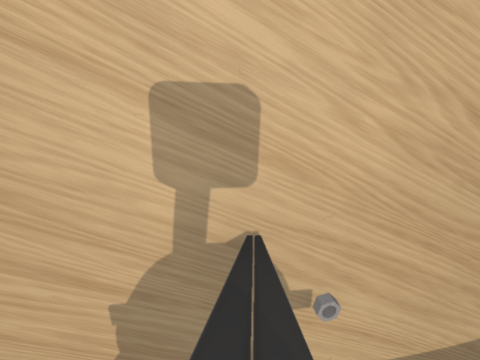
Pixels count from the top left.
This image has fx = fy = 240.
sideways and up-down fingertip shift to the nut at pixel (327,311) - 0.043 m to the right, 0.050 m down
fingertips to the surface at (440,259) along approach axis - 0.019 m
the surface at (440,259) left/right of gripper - Right
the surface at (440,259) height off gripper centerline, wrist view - 0.026 m down
